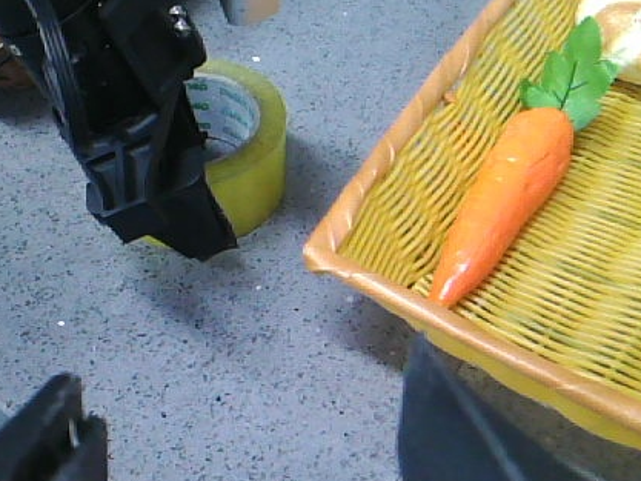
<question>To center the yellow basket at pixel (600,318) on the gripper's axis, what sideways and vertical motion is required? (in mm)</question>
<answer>Right 170 millimetres and down 102 millimetres</answer>
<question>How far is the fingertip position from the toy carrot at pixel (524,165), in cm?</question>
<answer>31.2 centimetres</answer>
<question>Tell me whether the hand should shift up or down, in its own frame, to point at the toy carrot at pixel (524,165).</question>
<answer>Down</answer>
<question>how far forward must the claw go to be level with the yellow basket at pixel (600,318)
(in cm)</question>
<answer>22.5 centimetres</answer>
